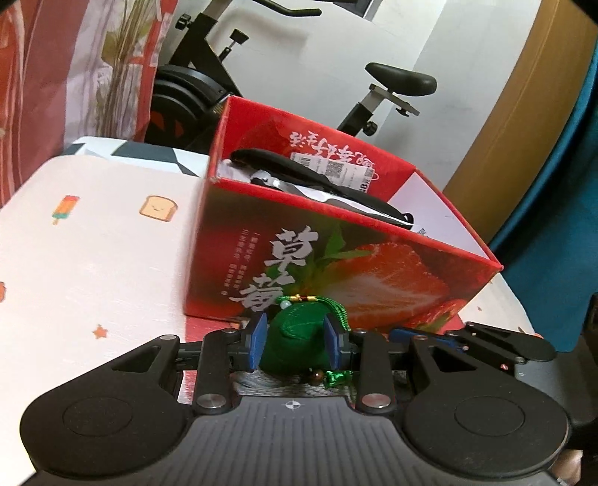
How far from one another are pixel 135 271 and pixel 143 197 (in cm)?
11.8

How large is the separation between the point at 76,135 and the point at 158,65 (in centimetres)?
47.4

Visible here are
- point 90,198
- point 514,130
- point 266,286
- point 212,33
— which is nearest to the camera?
point 266,286

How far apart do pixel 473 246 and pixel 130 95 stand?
0.672m

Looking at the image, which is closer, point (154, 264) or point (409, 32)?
point (154, 264)

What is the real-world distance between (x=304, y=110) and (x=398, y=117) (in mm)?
394

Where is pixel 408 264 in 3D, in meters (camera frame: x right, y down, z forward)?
(0.089, 0.010, 0.205)

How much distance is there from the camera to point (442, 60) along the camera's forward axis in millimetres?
767

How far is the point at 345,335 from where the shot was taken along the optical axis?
10.4cm

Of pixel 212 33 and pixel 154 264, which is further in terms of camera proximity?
pixel 212 33

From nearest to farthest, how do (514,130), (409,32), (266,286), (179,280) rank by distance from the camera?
(266,286)
(179,280)
(514,130)
(409,32)

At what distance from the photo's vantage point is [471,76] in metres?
0.644

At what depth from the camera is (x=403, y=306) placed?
0.811 feet

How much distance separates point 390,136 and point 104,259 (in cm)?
113.7

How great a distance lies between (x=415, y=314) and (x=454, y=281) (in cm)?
5.5

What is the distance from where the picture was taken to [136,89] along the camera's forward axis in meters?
0.463

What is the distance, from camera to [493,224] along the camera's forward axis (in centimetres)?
79.1

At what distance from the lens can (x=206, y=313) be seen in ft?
0.691

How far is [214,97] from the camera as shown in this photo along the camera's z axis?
2.295 feet

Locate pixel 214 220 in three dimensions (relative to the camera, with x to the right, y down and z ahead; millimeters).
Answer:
(-45, -17, 153)

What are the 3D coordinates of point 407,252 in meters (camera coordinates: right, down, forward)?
(0.085, 0.001, 0.196)

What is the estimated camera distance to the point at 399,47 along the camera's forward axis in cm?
87.1

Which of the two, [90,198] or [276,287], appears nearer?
[276,287]
